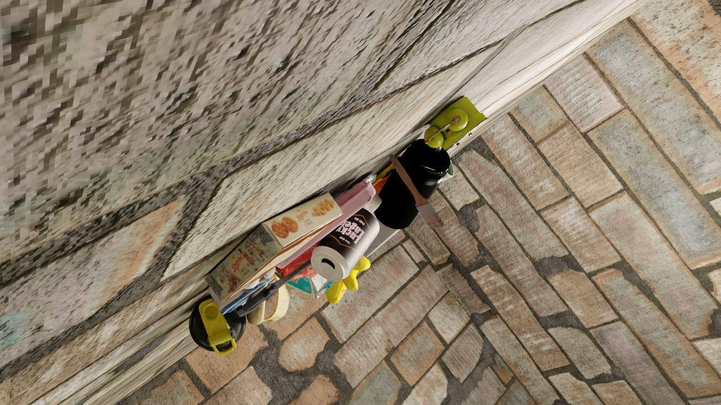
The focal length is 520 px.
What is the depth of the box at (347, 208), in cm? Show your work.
Edges: (276, 267), (374, 177)
Physical span across the view ≈ 22.4 cm
Span in pixels = √((374 − 276)² + (267 − 177)²) = 133 px
Distance from the camera = focal length × physical span ÷ span in pixels = 520 × 22.4 ÷ 133 = 87.6 cm
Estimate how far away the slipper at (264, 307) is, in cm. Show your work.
Edges: (248, 322), (288, 289)
Physical span across the view ≈ 10.1 cm
Span in pixels = √((288 − 248)² + (322 − 289)²) = 52 px
Distance from the camera = focal length × physical span ÷ span in pixels = 520 × 10.1 ÷ 52 = 101.0 cm
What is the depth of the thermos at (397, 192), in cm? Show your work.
Edges: (440, 148), (385, 225)
Physical span across the view ≈ 17.5 cm
Span in pixels = √((440 − 385)² + (225 − 148)²) = 95 px
Distance from the camera = focal length × physical span ÷ span in pixels = 520 × 17.5 ÷ 95 = 95.8 cm
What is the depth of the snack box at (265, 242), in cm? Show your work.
Edges: (210, 291), (331, 196)
Physical span across the view ≈ 20.3 cm
Span in pixels = √((331 − 210)² + (291 − 196)²) = 154 px
Distance from the camera = focal length × physical span ÷ span in pixels = 520 × 20.3 ÷ 154 = 68.5 cm
